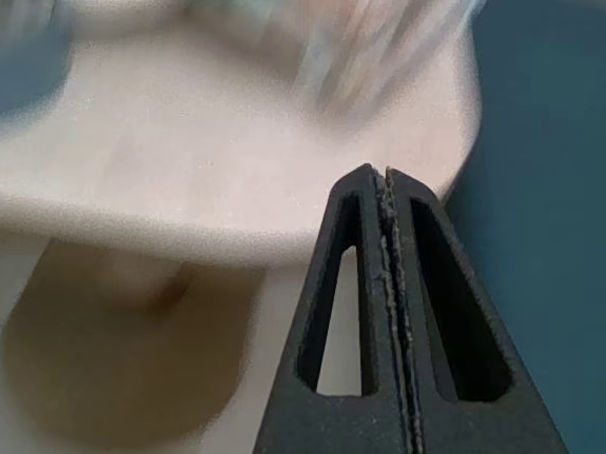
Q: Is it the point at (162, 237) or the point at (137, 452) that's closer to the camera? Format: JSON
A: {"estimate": "point at (162, 237)"}
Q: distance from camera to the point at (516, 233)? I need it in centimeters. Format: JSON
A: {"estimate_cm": 81.5}
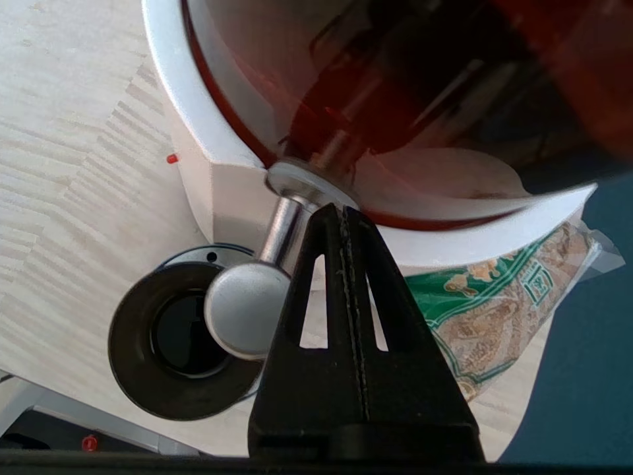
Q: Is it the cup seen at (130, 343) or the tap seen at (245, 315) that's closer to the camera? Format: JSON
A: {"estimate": "tap"}
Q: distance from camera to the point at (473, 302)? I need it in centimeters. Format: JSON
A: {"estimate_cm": 34.4}
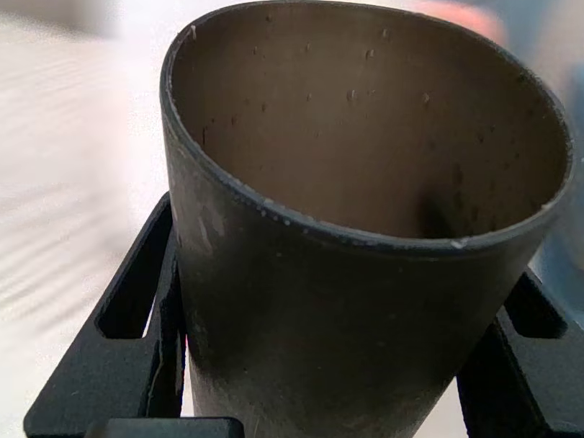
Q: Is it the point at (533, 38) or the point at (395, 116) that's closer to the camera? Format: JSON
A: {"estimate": "point at (395, 116)"}
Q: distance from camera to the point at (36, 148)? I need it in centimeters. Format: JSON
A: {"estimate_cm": 50.1}
